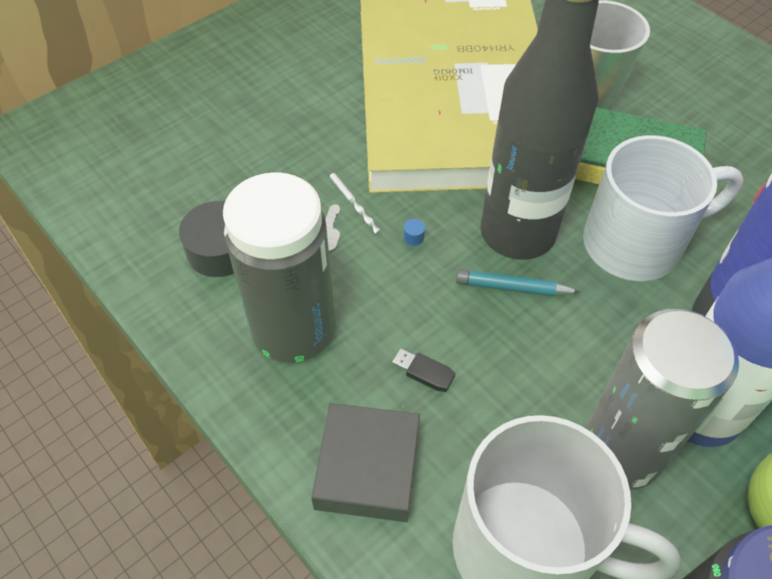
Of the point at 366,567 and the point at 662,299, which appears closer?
the point at 366,567

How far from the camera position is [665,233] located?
0.531 meters

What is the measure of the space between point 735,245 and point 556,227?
0.414ft

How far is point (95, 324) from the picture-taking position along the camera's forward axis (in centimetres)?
103.3

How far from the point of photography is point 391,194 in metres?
0.624

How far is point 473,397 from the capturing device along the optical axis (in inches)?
20.57

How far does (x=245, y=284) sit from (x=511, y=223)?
0.665 ft

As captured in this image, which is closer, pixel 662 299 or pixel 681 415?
pixel 681 415

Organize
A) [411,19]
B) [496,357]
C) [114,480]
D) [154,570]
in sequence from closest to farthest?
[496,357], [411,19], [154,570], [114,480]

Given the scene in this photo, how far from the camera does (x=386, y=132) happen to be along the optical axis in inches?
24.72

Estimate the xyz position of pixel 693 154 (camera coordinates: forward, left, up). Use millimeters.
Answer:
(550, -218, 96)

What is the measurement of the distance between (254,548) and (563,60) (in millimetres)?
1109

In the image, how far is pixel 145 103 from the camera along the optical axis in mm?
683

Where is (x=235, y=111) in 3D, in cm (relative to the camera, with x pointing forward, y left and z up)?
(67.8, 13.2, 15.6)

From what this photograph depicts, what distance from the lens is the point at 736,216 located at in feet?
2.013

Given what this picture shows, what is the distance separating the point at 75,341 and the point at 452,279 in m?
1.204

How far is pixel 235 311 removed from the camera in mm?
560
